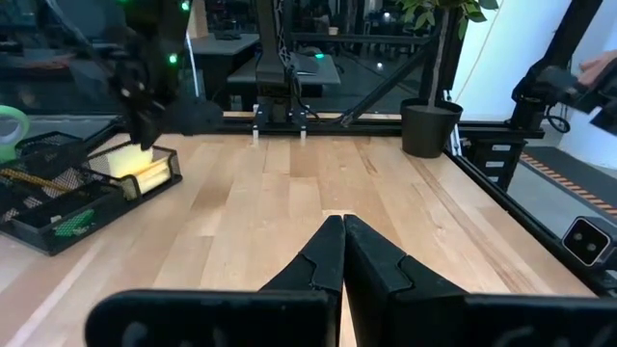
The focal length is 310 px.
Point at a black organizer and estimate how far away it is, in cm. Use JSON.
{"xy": [494, 153], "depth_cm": 75.2}
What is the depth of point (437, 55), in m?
0.590
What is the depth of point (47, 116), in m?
3.097
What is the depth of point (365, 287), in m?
0.073
